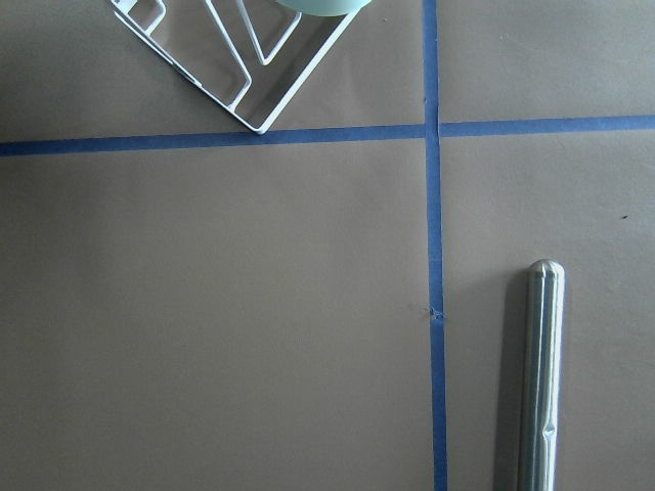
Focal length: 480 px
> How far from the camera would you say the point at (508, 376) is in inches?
13.6 inches
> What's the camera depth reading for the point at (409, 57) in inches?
13.2 inches
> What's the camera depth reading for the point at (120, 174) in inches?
13.5 inches
